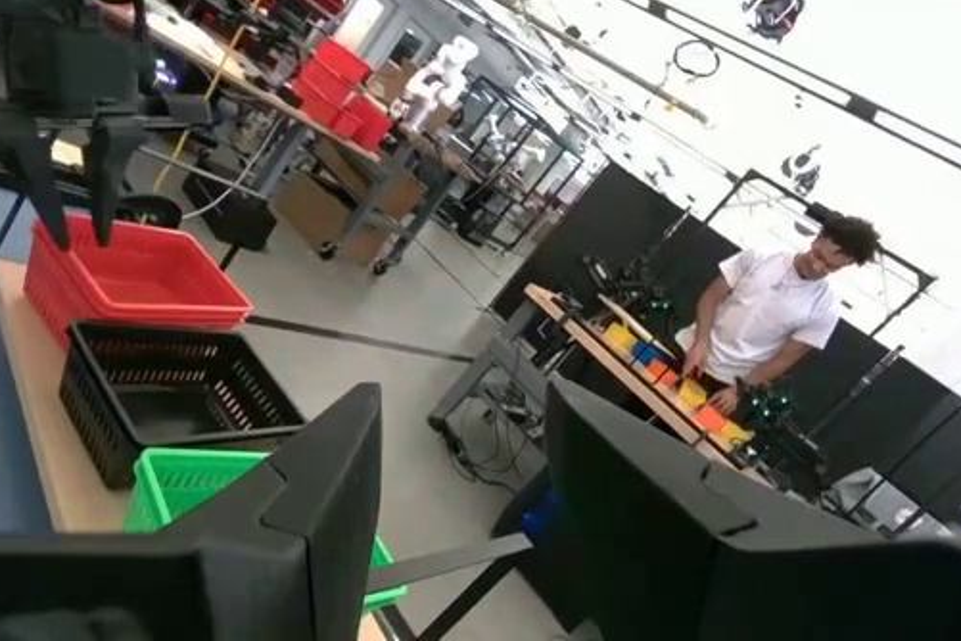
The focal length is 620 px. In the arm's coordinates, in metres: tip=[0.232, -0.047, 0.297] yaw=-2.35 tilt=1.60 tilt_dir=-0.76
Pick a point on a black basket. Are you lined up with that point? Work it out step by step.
Black basket: pixel (165, 384)
Spot straight below the gripper: below the image
Offset right in the image ≈ -0.065 m
Offset up in the image ≈ 0.336 m
Image right, in the arm's axes = (cos(yaw), sin(yaw)) = (cos(-2.35), sin(-2.35)) = (-0.703, -0.711)
Image up, in the arm's axes = (-sin(yaw), cos(yaw)) = (0.711, -0.703)
Move = offset right * image right + offset up * image up = -0.065 * (-0.703, -0.711) + 0.336 * (0.711, -0.703) = (0.285, -0.190) m
New position = tip + move = (0.232, -0.047) + (0.285, -0.190) = (0.517, -0.237) m
Length of the move = sqrt(0.285^2 + (-0.190)^2) = 0.343 m
Lined up (within 0.02 m)? 0.343 >= 0.02, so no
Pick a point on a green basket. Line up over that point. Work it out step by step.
Green basket: pixel (183, 476)
Spot straight below the gripper: below the image
Offset right in the image ≈ -0.022 m
Offset up in the image ≈ 0.196 m
Image right, in the arm's axes = (cos(yaw), sin(yaw)) = (cos(-2.35), sin(-2.35)) = (-0.703, -0.711)
Image up, in the arm's axes = (-sin(yaw), cos(yaw)) = (0.711, -0.703)
Move = offset right * image right + offset up * image up = -0.022 * (-0.703, -0.711) + 0.196 * (0.711, -0.703) = (0.155, -0.122) m
New position = tip + move = (0.232, -0.047) + (0.155, -0.122) = (0.387, -0.169) m
Length of the move = sqrt(0.155^2 + (-0.122)^2) = 0.197 m
Lined up before moving (within 0.02 m)? 0.197 >= 0.02, so no
